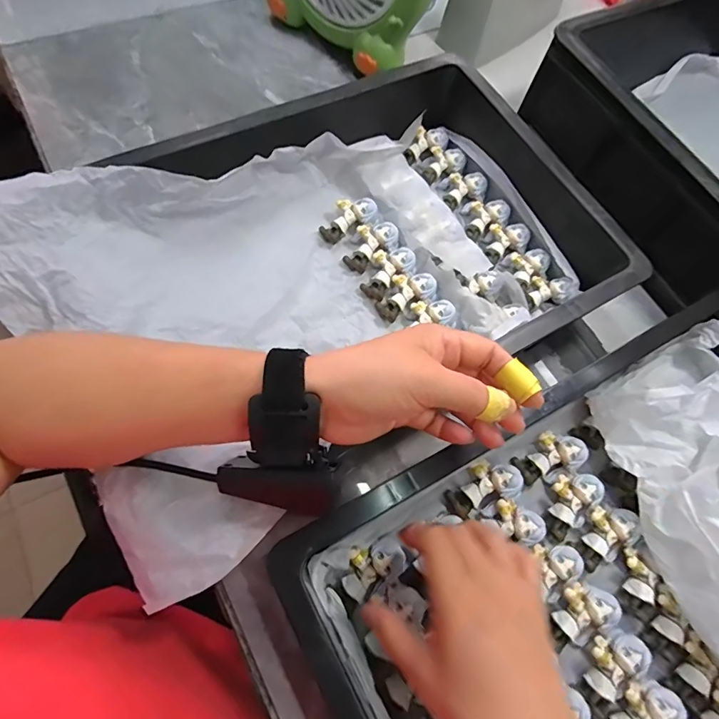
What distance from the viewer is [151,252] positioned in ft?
1.238

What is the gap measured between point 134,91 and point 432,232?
419 millimetres

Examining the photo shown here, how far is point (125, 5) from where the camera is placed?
70.1cm

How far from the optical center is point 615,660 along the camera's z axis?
323 mm

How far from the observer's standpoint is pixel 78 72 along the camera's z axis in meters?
0.565

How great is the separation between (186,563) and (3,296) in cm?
22.4

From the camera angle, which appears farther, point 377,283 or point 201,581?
point 377,283

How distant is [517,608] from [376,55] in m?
0.580

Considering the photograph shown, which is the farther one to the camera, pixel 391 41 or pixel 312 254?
pixel 391 41

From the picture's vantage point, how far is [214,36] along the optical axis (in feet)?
1.806

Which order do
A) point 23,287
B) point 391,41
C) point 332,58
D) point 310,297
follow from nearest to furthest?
point 23,287, point 310,297, point 391,41, point 332,58

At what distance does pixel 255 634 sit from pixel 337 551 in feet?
0.292

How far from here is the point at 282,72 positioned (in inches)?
22.01

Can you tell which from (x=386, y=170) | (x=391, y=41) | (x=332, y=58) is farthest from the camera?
(x=332, y=58)

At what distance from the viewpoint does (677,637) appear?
1.090 ft

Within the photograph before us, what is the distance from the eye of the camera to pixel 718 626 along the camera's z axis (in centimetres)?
31.5

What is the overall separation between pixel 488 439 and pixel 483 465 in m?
0.121

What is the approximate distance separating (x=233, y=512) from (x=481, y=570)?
0.489 feet

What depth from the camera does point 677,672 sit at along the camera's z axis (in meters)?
0.333

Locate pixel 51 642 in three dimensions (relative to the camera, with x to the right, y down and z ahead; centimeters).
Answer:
(-16.0, 14.7, 22.6)

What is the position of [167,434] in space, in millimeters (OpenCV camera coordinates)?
(-108, 42, 245)

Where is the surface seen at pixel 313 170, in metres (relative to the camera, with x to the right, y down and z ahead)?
(-0.048, -0.195, 0.450)
